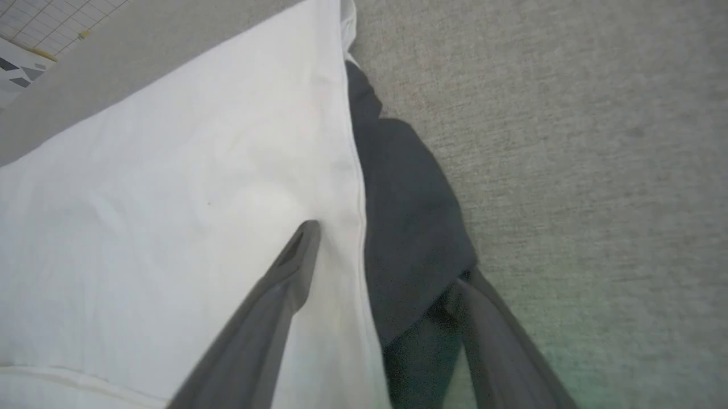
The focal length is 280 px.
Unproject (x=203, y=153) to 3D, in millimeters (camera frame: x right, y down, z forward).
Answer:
(-83, -26, 143)

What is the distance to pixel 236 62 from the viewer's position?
146mm

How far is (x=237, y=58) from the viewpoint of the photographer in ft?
0.480

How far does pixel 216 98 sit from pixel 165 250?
3.34 inches

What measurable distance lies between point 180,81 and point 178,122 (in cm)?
2.8

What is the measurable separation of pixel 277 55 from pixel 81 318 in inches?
7.61

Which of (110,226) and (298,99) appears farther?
(110,226)

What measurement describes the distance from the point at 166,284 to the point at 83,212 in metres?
0.096

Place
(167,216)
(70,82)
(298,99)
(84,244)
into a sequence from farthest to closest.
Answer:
(70,82)
(84,244)
(167,216)
(298,99)

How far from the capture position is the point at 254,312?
6.7cm

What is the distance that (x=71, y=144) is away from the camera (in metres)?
0.197

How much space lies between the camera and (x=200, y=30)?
0.168m

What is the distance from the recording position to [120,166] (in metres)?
0.168

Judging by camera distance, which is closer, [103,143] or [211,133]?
[211,133]

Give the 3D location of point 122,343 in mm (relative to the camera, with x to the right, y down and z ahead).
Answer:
(-130, 76, 146)

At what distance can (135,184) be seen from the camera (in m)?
0.161

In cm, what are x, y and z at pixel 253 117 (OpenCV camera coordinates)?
(-5.3, -4.2, 13.5)

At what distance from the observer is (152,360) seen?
0.446 ft

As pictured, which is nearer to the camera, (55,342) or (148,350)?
(148,350)

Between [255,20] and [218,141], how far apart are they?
0.070 metres

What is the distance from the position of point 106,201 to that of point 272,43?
14.2cm

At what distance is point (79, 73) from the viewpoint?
24.1cm

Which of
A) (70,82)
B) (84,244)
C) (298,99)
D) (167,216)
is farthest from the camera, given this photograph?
(70,82)
